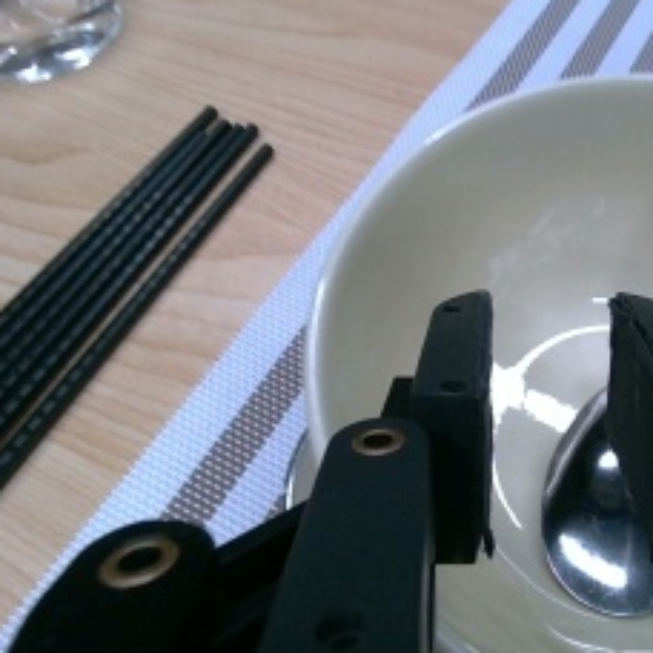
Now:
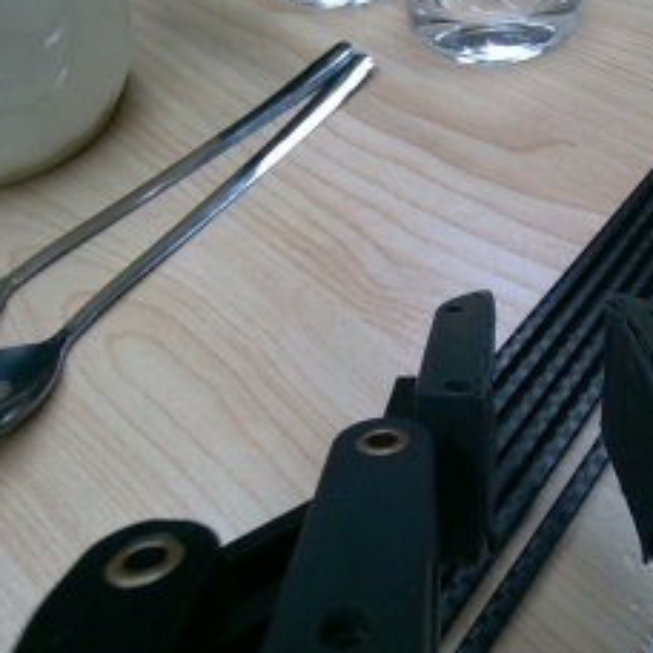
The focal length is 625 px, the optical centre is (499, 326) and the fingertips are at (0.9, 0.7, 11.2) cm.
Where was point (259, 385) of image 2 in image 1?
out of view
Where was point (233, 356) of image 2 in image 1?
out of view
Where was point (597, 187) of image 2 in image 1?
[102, 188]
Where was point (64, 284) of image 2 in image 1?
out of view
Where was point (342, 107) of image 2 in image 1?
out of view
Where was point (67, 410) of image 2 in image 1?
out of view
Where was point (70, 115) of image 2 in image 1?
out of view
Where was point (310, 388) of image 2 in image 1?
out of view
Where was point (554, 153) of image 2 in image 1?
[70, 161]
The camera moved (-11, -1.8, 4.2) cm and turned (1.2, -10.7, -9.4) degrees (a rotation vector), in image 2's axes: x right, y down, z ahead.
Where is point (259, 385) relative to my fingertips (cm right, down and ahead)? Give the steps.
Match in image 1: out of view, so can't triangulate
Estimated depth ≈ 15.3 cm
Right of the camera = (x - centre x) * depth / focal length = (259 - 499) * 15.3 / 625 = -5.9 cm
Down from the camera = (y - centre y) * depth / focal length = (385 - 326) * 15.3 / 625 = 1.4 cm
From the fingertips = (right, down, depth) - fingertips = (-5.9, 1.4, 15.3) - (0.9, 0.7, 11.2) = (-6.8, 0.7, 4.1) cm
Between the fingers? no
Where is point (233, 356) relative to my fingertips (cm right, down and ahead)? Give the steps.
Match in image 1: out of view, so can't triangulate
Estimated depth ≈ 15.8 cm
Right of the camera = (x - centre x) * depth / focal length = (233 - 499) * 15.8 / 625 = -6.7 cm
Down from the camera = (y - centre y) * depth / focal length = (356 - 326) * 15.8 / 625 = 0.8 cm
From the fingertips = (right, down, depth) - fingertips = (-6.7, 0.8, 15.8) - (0.9, 0.7, 11.2) = (-7.6, 0.1, 4.6) cm
Between the fingers? no
